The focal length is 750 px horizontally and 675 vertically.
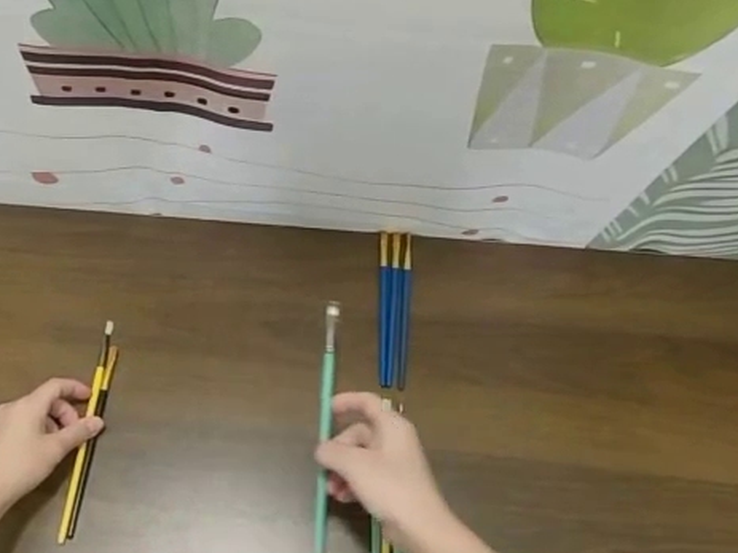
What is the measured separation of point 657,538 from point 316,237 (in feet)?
1.189

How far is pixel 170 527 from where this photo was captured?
553 millimetres

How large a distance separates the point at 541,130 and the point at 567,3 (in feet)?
0.433

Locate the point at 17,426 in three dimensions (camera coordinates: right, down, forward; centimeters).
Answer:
(-25.5, 12.4, 52.4)

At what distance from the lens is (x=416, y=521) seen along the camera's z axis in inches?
18.45

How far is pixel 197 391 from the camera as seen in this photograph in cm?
61.1

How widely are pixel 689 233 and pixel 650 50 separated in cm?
27.4

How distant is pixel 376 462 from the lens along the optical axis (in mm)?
492

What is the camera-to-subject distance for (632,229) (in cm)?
71.7

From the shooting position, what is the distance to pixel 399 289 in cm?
70.0

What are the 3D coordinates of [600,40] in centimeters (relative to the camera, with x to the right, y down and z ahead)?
(13.9, -16.2, 48.8)

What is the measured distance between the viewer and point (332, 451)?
0.508m

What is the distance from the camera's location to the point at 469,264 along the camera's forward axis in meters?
0.742

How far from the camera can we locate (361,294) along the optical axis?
2.262 feet

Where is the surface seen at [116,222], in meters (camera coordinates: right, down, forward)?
(-0.250, -0.057, 0.714)
